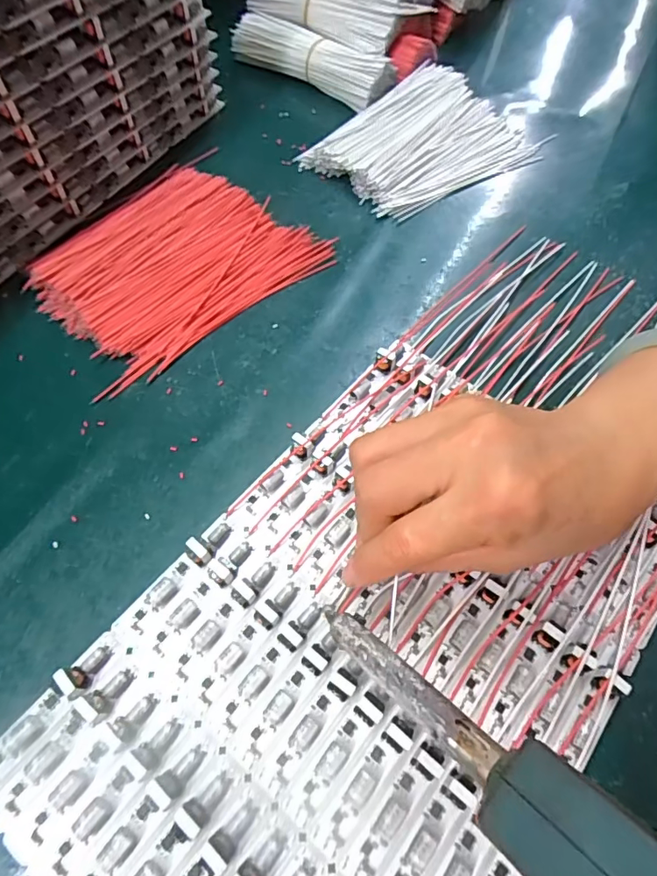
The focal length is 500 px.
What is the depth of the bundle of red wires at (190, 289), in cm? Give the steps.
Endpoints: (93, 399), (334, 244)
Real span ~ 19.2 cm
Span in the image = sqrt((334 - 93)**2 + (399 - 244)**2) = 287 px
Distance = focal length * real span / span in the image = 500 * 19.2 / 287 = 33.4 cm
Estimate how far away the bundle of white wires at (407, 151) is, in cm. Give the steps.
Endpoints: (295, 159), (551, 138)
Real span ~ 20.2 cm
Span in the image = sqrt((551 - 295)**2 + (159 - 138)**2) = 257 px
Distance = focal length * real span / span in the image = 500 * 20.2 / 257 = 39.3 cm
